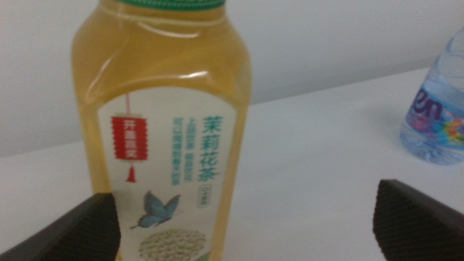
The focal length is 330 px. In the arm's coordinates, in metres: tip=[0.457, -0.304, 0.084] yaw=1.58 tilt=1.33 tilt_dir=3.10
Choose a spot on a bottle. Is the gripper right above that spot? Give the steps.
Bottle: pixel (163, 145)
Where the gripper would land: below the image
Offset right in the image ≈ -0.032 m
Offset up in the image ≈ 0.009 m
Image right, in the arm's axes = (cos(yaw), sin(yaw)) = (cos(1.58), sin(1.58)) = (-0.009, 1.000)
Image up, in the arm's axes = (-sin(yaw), cos(yaw)) = (-1.000, -0.009)
Move = offset right × image right + offset up × image up = -0.032 × (-0.009, 1.000) + 0.009 × (-1.000, -0.009) = (-0.009, -0.032) m
New position = tip + move = (0.457, -0.304) + (-0.009, -0.032) = (0.448, -0.336) m
Length of the move = √((-0.009)² + (-0.032)²) = 0.033 m
Lined up (within 0.02 m)? 0.033 ≥ 0.02, so no
